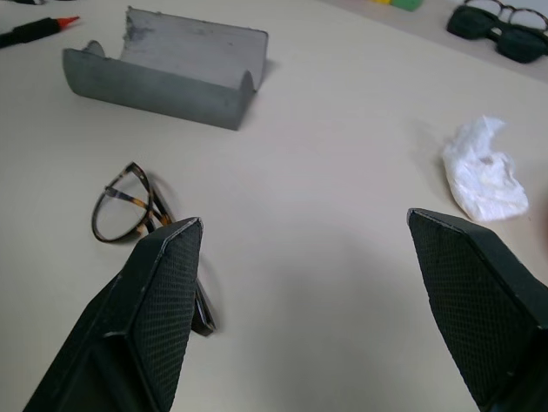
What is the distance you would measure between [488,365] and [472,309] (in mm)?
11

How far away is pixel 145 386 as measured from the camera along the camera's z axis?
0.062 meters

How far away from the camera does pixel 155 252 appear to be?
7.3cm

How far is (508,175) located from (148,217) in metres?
0.255

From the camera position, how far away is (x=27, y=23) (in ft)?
1.273

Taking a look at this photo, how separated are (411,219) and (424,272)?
0.61 inches

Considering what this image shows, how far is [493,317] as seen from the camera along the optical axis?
6.5cm

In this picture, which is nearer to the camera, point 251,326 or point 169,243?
point 169,243

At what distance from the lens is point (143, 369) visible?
0.061 metres

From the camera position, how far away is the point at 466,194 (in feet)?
0.818

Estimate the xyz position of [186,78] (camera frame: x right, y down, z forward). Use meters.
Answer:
(-0.072, -0.105, 0.280)

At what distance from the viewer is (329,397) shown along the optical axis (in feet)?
0.477

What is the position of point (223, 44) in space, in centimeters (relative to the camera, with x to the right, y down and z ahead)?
(-5.2, -16.5, 34.9)

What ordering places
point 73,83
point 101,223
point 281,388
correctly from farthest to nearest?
point 73,83 > point 101,223 > point 281,388

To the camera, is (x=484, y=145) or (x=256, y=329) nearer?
(x=256, y=329)

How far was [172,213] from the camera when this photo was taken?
8.85 inches

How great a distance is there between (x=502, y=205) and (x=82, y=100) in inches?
14.08

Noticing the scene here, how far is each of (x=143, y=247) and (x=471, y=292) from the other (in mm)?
70

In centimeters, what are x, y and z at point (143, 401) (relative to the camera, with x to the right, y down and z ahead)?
(-2.4, 3.6, 6.3)

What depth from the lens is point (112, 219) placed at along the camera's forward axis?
0.218 meters

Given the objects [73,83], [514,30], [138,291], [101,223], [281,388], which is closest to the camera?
[138,291]

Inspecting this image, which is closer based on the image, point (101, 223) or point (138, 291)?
point (138, 291)

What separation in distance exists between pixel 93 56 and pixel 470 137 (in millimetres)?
305
